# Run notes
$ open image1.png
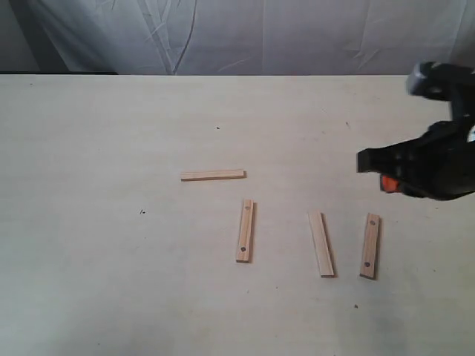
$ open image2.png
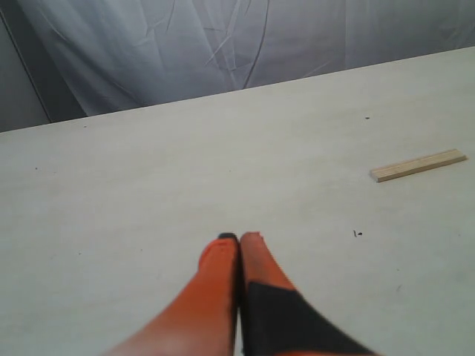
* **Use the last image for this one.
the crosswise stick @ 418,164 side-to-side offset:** right 206 mm
